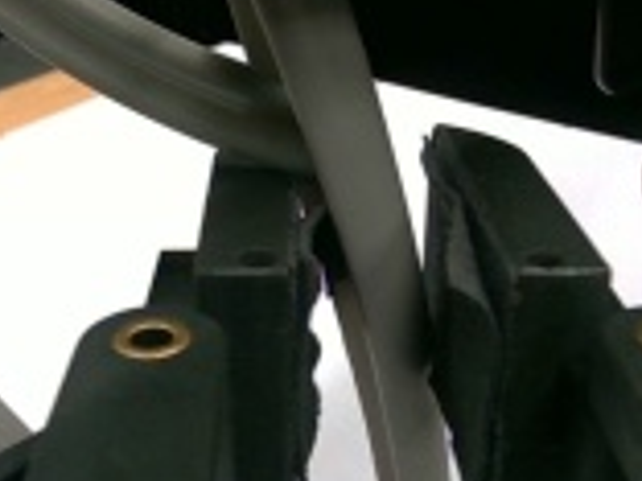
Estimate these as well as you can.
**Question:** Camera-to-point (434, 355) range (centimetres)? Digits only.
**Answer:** 10.0

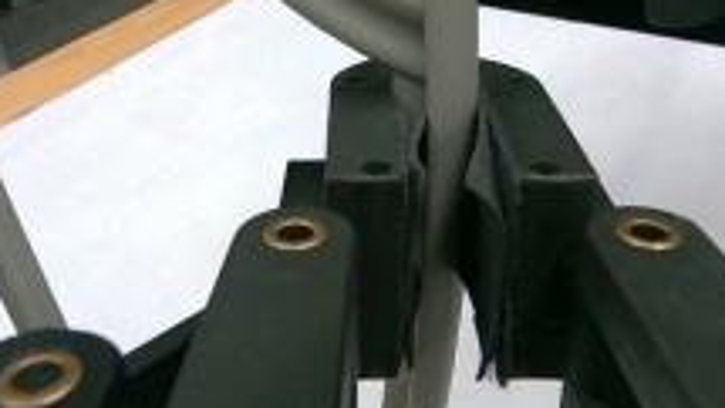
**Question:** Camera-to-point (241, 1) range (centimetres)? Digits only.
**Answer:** 57.5

